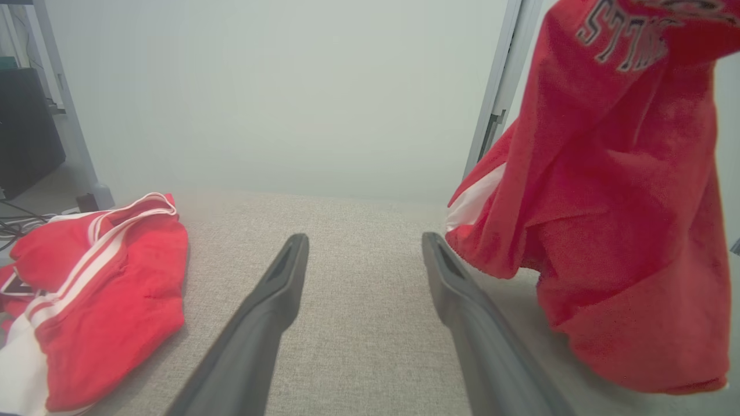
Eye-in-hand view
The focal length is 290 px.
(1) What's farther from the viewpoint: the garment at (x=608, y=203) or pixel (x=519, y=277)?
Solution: pixel (x=519, y=277)
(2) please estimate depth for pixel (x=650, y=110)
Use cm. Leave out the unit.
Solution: 14.3
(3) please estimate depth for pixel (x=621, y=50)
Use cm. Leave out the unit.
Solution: 12.3
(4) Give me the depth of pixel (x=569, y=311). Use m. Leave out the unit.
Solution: 0.204
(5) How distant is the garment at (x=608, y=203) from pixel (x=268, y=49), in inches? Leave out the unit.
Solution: 25.2
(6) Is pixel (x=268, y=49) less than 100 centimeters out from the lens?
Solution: yes
